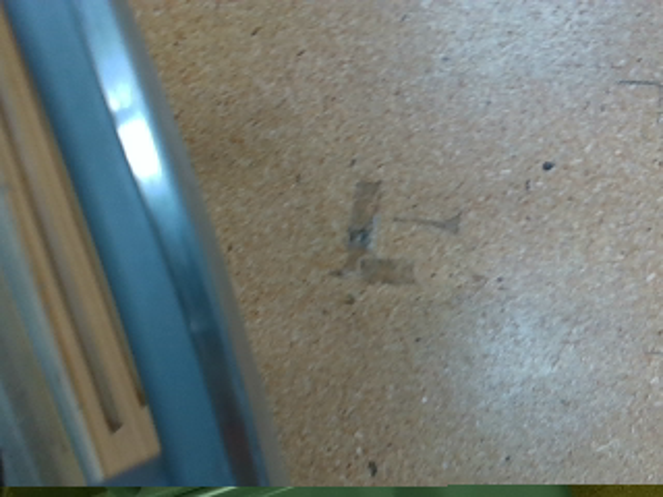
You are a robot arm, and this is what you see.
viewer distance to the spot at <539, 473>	10.8 in
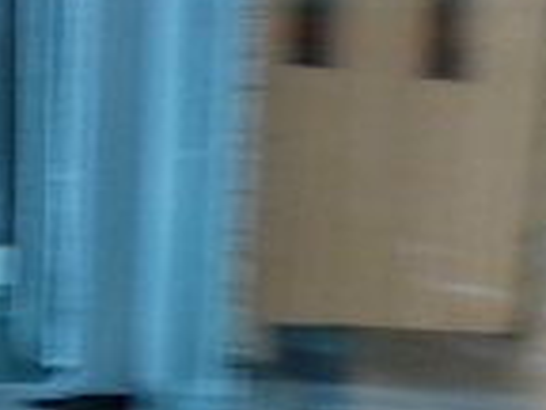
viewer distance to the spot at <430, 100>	8.0 in
